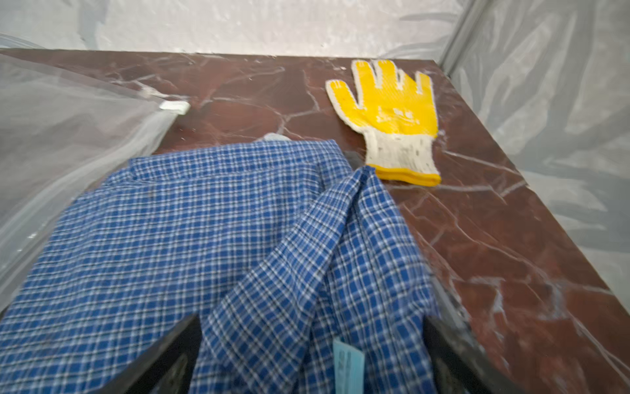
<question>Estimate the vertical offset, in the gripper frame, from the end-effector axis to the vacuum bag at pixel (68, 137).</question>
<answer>36 mm up</answer>
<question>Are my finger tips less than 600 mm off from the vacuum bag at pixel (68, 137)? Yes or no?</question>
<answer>Yes</answer>
